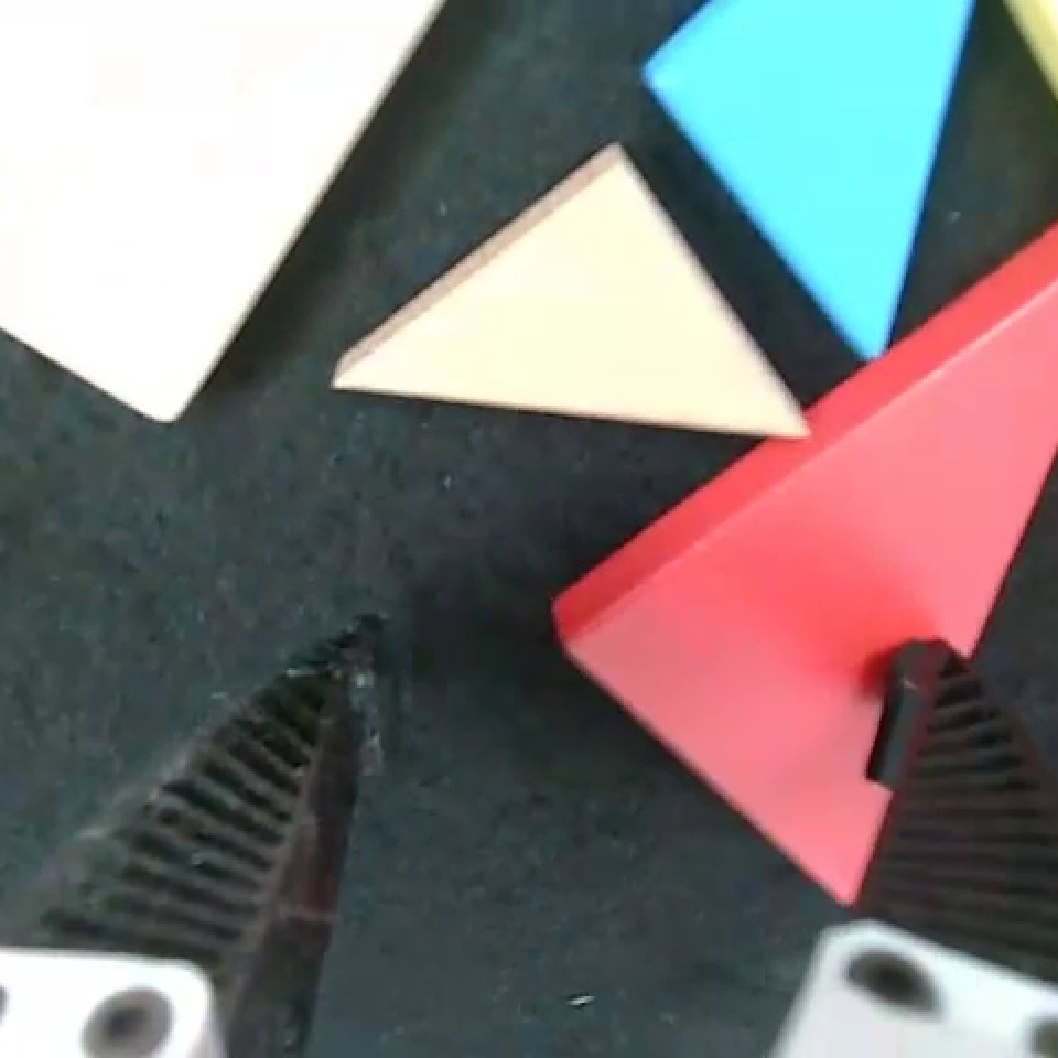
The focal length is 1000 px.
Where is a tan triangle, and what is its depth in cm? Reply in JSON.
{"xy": [580, 318], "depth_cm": 9.8}
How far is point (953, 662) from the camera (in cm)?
11.2
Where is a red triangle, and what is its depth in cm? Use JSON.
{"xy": [836, 583], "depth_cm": 11.4}
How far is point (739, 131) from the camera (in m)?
0.091
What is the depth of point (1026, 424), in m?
0.105
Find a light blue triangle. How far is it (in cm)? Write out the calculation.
Position in the image: (836, 120)
Endpoints: (669, 115), (927, 181)
Span in pixels = √((927 − 669)² + (181 − 115)²) = 266 px
Real span ≈ 2.6 cm
Distance = focal length × real span / span in pixels = 1000 × 2.6 / 266 = 9.8 cm
